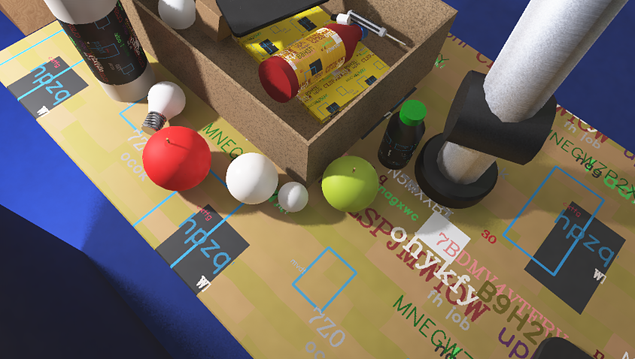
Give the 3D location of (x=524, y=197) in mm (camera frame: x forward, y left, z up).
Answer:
(569, -292, -25)

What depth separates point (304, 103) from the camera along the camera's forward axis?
0.603m

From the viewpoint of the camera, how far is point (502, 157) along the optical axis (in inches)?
17.46

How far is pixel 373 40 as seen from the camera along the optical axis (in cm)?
68.0

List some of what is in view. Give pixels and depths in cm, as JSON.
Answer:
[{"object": "bottle", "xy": [309, 60], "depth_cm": 54.4}, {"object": "bulb", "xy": [162, 105], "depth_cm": 55.7}, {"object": "ball", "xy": [252, 178], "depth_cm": 49.1}]

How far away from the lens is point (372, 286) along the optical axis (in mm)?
504

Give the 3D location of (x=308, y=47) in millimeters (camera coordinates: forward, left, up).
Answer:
(551, 12, 180)

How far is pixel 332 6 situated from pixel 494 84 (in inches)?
16.00

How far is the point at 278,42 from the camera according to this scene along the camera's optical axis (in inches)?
25.65

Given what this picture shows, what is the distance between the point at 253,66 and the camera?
64.3 centimetres

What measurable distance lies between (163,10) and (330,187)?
0.371 metres

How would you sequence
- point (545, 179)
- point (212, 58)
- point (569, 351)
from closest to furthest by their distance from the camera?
point (569, 351)
point (545, 179)
point (212, 58)

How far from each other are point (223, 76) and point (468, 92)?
281 millimetres

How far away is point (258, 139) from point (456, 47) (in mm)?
383

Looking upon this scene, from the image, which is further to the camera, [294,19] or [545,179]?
[294,19]

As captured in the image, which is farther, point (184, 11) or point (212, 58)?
point (212, 58)

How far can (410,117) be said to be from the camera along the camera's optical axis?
481 millimetres

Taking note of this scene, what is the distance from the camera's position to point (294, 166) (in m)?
0.524
